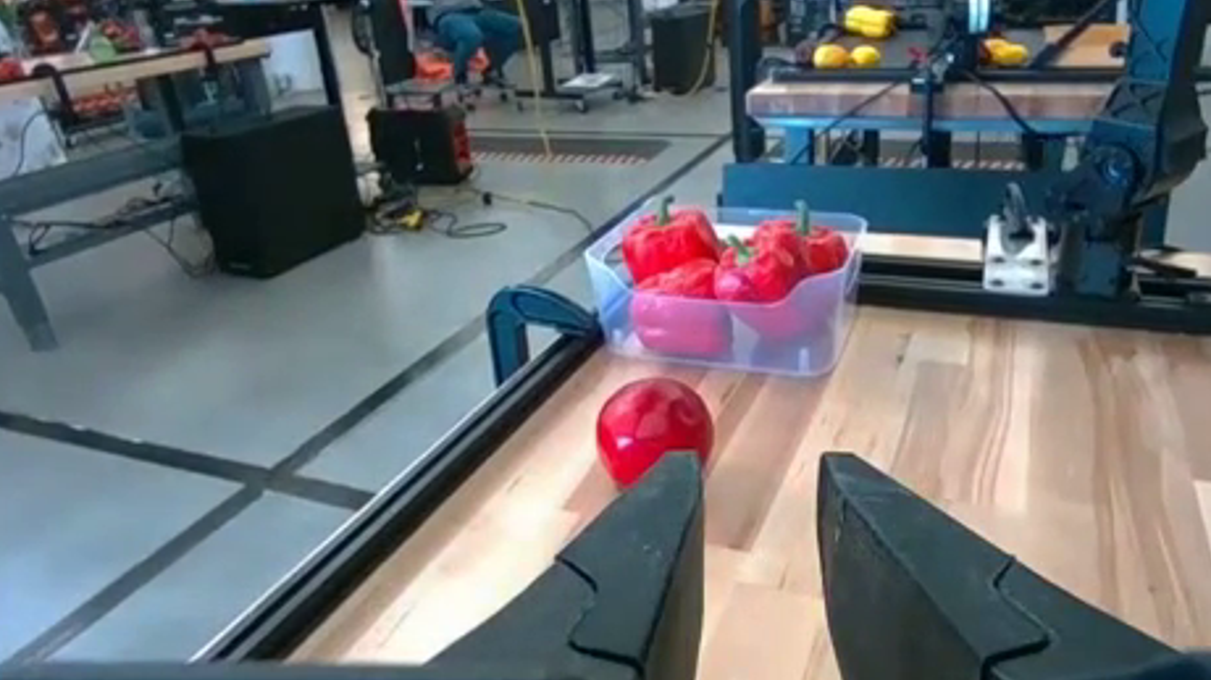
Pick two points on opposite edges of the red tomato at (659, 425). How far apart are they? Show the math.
Actual size ≈ 6.4 cm
Endpoints: (599, 444), (707, 411)
Size in pixels = sqrt((707 - 599)^2 + (444 - 411)^2) = 113 px
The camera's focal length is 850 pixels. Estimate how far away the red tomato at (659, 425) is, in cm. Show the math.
Distance = focal length * actual size / size in pixels = 850 * 6.4 / 113 = 48.1 cm
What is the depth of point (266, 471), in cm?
209.7
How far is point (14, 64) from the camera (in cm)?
278.3
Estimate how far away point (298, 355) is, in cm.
269.1
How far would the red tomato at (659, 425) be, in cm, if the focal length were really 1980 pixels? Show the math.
Distance = focal length * actual size / size in pixels = 1980 * 6.4 / 113 = 112.1 cm
